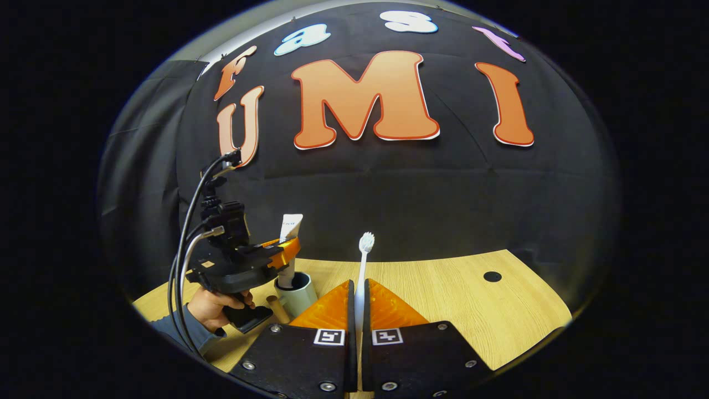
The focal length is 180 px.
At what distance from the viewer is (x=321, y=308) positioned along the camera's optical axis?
0.095 meters

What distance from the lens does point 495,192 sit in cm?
36.0

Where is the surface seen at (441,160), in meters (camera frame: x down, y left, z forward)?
(-0.118, -0.198, 0.367)

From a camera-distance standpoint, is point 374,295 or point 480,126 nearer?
point 374,295

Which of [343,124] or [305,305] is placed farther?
[343,124]

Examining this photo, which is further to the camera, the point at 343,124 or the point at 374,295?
the point at 343,124

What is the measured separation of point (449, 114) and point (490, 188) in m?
0.232

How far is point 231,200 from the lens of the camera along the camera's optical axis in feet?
1.883

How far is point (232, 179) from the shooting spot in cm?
54.0

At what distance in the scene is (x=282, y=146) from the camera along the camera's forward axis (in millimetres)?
448

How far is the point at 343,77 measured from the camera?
1.096 feet

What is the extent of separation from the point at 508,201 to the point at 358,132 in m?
0.457

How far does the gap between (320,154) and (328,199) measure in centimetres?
14.0

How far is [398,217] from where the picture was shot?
0.452 m

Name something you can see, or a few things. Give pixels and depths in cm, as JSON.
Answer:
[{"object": "light wood-grain desk", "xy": [442, 288], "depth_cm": 35.1}, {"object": "short tan wooden cylinder", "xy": [277, 308], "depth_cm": 24.8}, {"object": "grey-blue cylindrical cup", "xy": [298, 294], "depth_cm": 26.9}]

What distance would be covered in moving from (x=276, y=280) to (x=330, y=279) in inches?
7.28

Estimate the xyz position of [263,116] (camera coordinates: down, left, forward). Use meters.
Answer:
(-0.312, 0.286, 0.426)

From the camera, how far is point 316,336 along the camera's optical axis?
0.060 m
